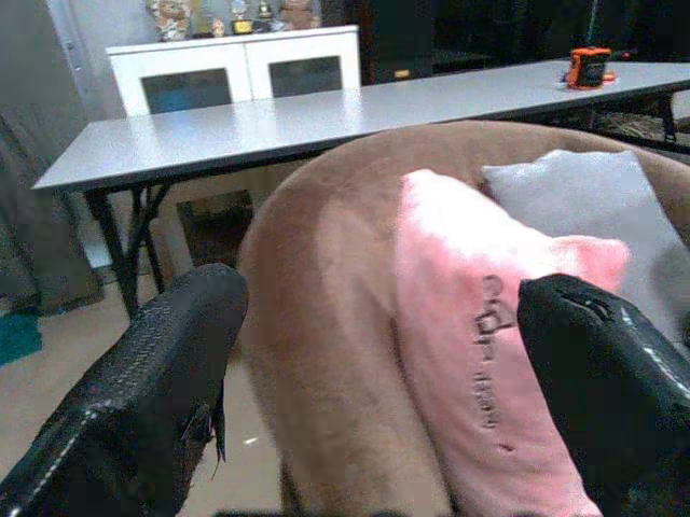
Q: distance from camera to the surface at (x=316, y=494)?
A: Estimated at 34.1 cm.
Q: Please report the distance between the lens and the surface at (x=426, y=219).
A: 40.8 cm, roughly.
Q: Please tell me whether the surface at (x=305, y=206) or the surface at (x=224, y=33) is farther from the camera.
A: The surface at (x=224, y=33) lies farther out.
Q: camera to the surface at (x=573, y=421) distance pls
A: Close to 8.1 cm.
